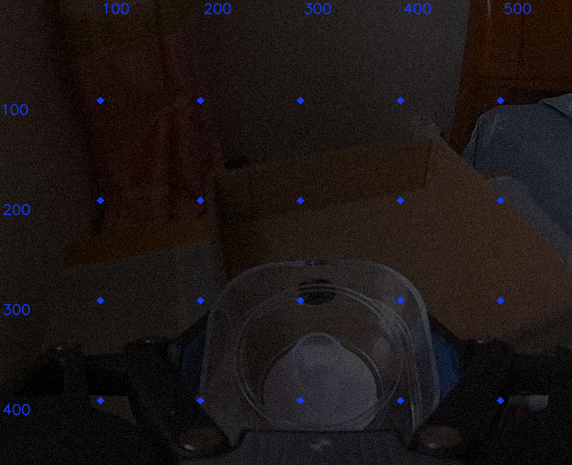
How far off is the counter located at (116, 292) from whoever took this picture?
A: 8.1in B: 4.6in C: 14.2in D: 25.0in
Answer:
C: 14.2in
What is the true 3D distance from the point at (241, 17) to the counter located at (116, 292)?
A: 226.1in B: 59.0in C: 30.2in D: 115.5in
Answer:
C: 30.2in
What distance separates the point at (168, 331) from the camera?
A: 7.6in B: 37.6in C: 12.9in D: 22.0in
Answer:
C: 12.9in
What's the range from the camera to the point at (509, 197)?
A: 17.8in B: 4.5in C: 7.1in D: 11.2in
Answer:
A: 17.8in
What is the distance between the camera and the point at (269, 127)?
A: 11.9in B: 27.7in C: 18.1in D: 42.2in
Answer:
D: 42.2in
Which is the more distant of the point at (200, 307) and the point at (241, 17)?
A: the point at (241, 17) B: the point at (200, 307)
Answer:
A: the point at (241, 17)
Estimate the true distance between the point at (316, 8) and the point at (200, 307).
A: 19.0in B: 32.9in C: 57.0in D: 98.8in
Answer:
B: 32.9in
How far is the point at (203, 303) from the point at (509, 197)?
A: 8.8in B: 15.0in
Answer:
B: 15.0in
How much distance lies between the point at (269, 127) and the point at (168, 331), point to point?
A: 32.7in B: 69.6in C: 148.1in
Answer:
A: 32.7in
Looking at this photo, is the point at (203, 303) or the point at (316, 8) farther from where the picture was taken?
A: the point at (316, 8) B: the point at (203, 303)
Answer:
A: the point at (316, 8)
